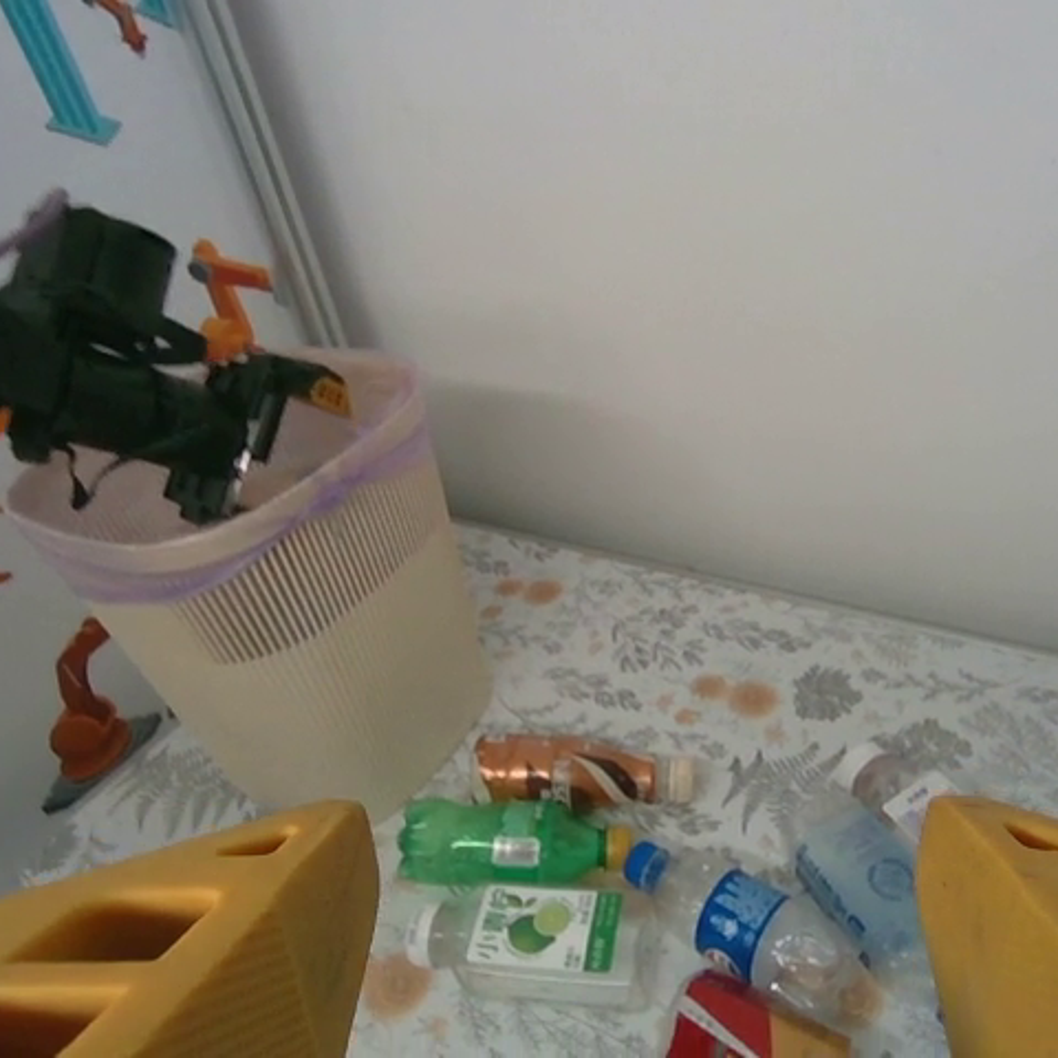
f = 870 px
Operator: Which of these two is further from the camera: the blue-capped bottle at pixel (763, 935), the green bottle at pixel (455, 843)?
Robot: the green bottle
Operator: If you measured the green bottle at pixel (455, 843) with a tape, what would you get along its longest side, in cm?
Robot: 16.0 centimetres
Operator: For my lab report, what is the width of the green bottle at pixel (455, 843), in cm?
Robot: 5.1 centimetres
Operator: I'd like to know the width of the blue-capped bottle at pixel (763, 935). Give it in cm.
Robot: 5.4 centimetres
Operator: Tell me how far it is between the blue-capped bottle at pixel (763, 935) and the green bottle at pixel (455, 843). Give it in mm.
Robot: 217 millimetres
